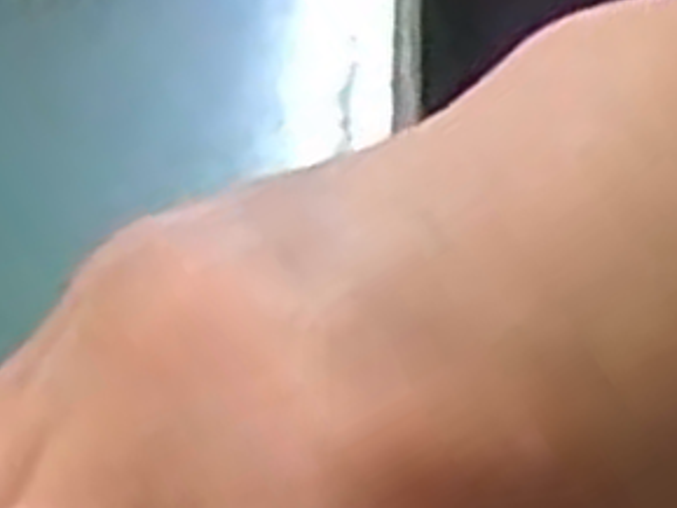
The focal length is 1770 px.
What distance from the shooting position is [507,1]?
0.823m

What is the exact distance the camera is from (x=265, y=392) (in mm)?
167

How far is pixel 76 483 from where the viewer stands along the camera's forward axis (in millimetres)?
175

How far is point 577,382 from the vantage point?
173 millimetres

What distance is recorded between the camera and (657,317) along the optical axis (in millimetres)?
184

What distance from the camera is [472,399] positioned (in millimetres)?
165

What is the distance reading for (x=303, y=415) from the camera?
0.164 m

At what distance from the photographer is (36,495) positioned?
0.582 ft
